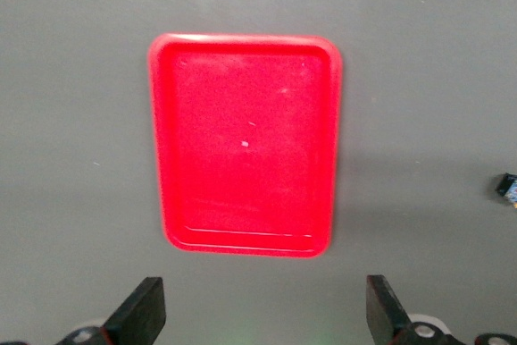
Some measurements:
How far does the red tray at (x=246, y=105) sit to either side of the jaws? Maybe 2.0 in to the left.
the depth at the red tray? 20.1 in from the camera.
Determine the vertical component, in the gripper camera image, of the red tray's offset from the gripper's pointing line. 4.9 in up relative to the gripper axis.
